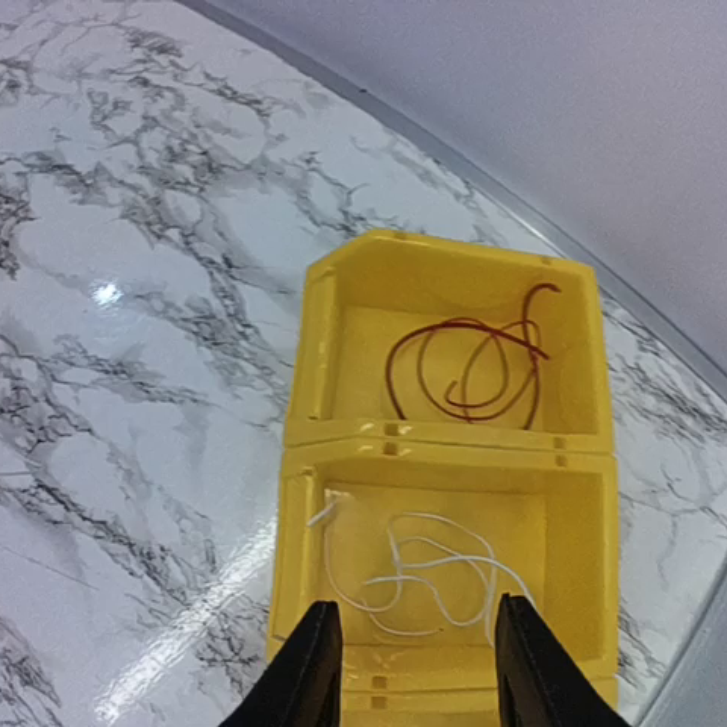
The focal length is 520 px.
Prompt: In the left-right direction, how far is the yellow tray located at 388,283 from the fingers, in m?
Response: 0.016 to the left

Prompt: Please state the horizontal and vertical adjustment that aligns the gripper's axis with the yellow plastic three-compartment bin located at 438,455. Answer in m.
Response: 0.011 to the right; 0.062 down

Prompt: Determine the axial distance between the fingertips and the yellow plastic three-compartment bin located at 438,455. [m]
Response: 0.141

